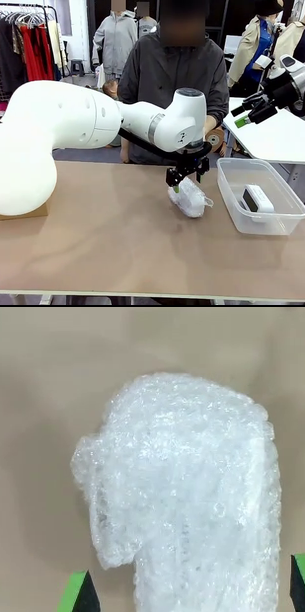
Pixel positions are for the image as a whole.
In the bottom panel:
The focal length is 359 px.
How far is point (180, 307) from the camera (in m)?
0.19
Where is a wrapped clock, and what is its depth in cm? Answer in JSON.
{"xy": [184, 513], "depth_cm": 13.8}
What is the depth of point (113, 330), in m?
0.19
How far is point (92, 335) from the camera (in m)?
0.18
